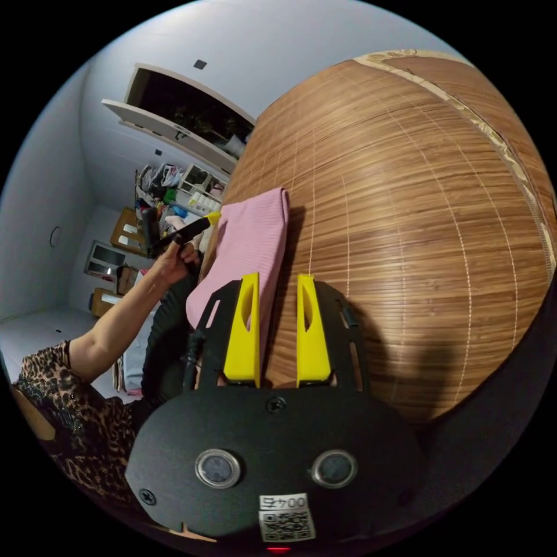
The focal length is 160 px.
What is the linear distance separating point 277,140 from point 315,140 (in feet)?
0.803

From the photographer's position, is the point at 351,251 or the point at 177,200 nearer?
the point at 351,251

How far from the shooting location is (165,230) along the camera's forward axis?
2.203 metres

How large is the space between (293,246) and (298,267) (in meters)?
0.043

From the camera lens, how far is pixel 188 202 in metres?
2.229

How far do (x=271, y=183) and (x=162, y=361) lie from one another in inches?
25.79

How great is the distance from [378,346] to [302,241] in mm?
196

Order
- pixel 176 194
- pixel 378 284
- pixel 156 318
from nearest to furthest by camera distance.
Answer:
pixel 378 284 → pixel 156 318 → pixel 176 194

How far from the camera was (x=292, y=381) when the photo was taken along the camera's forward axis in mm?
213

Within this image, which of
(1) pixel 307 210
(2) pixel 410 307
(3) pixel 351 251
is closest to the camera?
(2) pixel 410 307

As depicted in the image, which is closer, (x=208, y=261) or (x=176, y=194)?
(x=208, y=261)

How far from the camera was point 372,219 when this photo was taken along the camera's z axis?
0.619ft

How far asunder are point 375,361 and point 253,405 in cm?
16.2

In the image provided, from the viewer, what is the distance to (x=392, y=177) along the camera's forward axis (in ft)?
0.568

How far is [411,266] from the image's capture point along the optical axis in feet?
0.473

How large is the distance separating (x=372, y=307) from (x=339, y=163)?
26.8 centimetres

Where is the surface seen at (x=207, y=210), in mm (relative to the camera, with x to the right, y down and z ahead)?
(-1177, -1173, 2342)

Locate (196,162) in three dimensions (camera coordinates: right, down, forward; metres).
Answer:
(-1.306, -1.885, 1.952)

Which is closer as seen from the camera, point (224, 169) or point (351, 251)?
point (351, 251)

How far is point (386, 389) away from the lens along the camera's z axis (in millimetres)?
131

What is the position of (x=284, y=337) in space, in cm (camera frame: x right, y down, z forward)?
(0.7, 8.7, 24.6)

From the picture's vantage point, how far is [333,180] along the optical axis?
0.824 ft

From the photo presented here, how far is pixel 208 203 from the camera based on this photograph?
2.274 m
